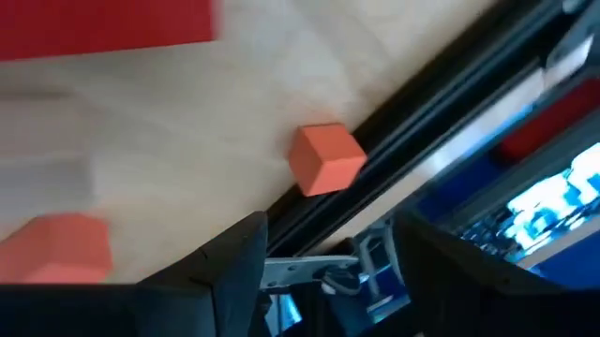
Q: How far across, left or right, is the red block near (54, 252) from the jaws? Reply in plain English.
A: About 4.6 inches left.
Q: In the direction the gripper is pointing, how far off is the red block near (54, 252)? Reply in plain English.
A: Approximately 0.5 inches.
Q: What forward distance along the gripper's pointing direction separates the fingertips from the small orange cube near (328, 157)? Reply in plain English.
A: Around 2.5 inches forward.
Q: Vertical offset of the red block near (54, 252) w.r.t. gripper axis, tool frame. Reply in plain English.
A: Looks like 0.9 inches down.
